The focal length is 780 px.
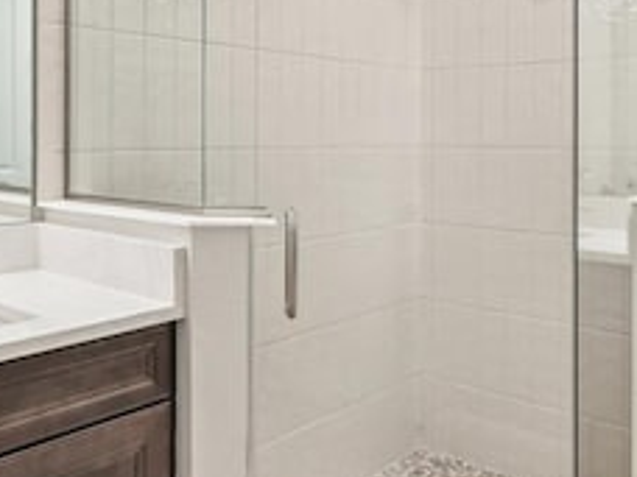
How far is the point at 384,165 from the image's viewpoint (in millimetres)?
1977

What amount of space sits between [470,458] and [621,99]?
98 cm

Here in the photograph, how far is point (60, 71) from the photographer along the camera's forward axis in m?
1.93

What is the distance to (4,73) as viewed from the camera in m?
1.83

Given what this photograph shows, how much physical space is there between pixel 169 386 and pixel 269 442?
496 millimetres

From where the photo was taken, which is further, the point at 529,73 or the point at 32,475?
the point at 529,73

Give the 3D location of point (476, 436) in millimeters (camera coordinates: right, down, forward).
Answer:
(391, 480, 2070)

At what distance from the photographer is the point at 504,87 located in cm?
187

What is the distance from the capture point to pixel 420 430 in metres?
2.12

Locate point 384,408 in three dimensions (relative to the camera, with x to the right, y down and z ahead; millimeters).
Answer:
(167, 431, 2147)

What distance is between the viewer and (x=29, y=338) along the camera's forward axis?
1346 mm

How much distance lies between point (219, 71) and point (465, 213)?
0.69m

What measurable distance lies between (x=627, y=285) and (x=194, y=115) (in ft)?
3.91

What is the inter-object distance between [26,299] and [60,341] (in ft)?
0.99

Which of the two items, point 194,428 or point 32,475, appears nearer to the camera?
point 32,475

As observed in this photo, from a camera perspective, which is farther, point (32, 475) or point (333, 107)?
point (333, 107)

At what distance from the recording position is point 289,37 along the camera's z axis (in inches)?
74.0

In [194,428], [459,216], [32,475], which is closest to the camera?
[32,475]

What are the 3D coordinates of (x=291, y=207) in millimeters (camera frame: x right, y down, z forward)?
(-67, -83, 1896)

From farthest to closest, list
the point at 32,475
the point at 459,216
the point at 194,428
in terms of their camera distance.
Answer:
the point at 459,216 > the point at 194,428 > the point at 32,475

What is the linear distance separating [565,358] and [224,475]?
2.74 feet

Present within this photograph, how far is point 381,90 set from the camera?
77.1 inches

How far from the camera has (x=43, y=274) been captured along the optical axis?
6.17 ft
